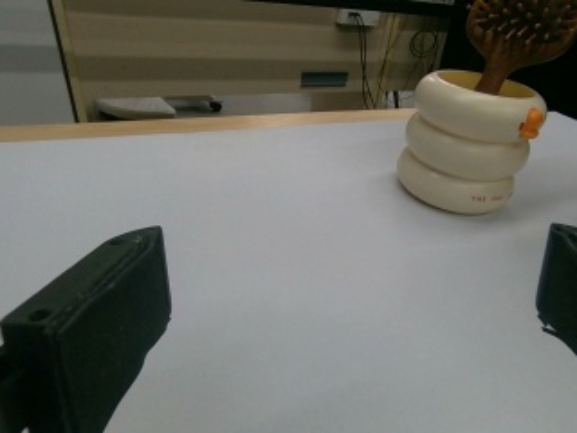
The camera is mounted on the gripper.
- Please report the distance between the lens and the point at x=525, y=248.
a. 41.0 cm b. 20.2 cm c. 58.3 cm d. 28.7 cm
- d
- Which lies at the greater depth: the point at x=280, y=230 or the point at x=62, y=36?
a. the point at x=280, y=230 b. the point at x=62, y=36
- b
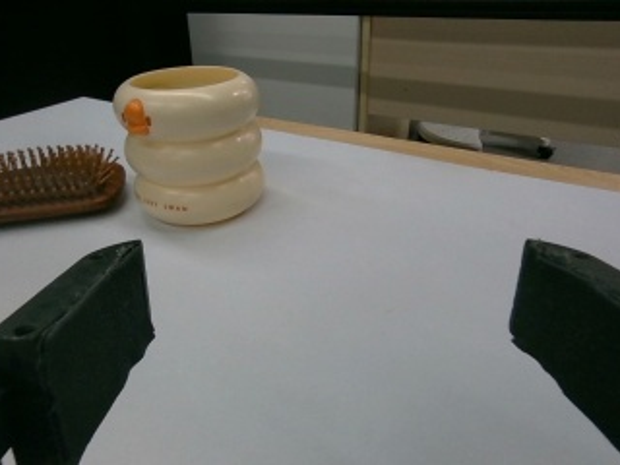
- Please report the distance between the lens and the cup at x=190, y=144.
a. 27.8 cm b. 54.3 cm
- a
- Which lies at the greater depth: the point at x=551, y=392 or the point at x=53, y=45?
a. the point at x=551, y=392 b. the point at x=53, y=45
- b
